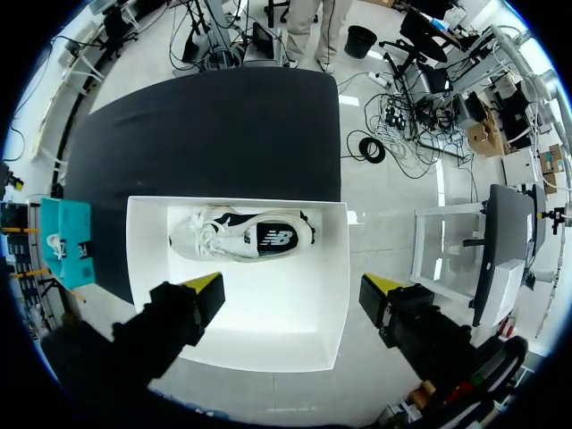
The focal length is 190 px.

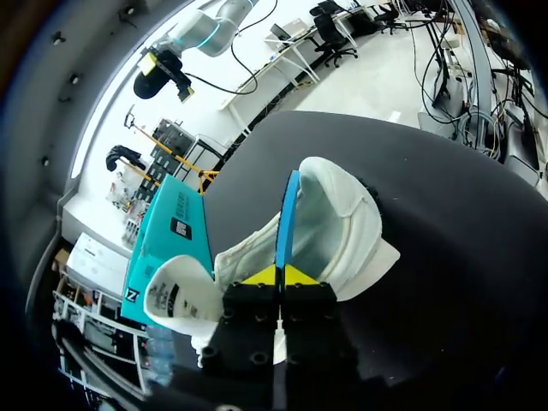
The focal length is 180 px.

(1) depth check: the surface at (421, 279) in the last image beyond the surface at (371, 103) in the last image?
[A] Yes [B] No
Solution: [B]
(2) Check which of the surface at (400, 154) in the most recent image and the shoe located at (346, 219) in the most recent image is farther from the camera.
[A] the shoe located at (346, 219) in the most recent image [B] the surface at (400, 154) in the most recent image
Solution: [B]
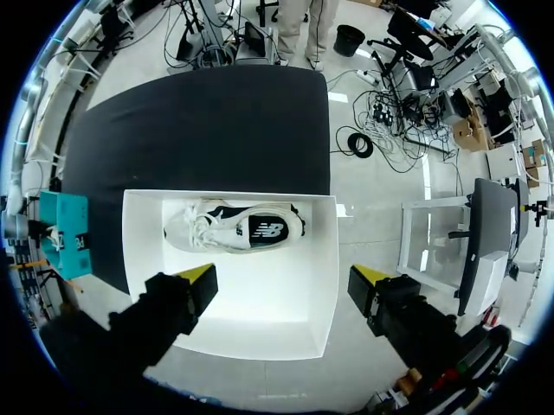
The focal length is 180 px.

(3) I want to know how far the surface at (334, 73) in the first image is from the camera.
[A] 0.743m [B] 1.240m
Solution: [B]
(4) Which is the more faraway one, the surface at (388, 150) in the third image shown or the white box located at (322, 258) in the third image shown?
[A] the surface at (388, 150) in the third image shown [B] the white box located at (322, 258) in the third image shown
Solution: [A]
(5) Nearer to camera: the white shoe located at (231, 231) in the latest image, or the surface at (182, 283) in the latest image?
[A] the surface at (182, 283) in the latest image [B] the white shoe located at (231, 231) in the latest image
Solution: [A]
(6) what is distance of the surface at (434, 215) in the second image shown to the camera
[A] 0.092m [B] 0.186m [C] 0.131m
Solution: [C]
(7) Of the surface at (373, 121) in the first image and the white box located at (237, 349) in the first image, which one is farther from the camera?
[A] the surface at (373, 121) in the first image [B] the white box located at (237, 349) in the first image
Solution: [A]
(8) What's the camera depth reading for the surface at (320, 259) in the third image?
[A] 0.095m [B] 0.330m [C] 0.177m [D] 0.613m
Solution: [B]
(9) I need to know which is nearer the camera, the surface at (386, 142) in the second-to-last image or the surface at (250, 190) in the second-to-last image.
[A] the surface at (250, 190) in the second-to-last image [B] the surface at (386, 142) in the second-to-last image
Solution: [B]
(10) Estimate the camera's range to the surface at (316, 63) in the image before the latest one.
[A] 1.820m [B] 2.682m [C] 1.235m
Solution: [B]
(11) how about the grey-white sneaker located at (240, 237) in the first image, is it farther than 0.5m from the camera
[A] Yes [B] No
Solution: [B]
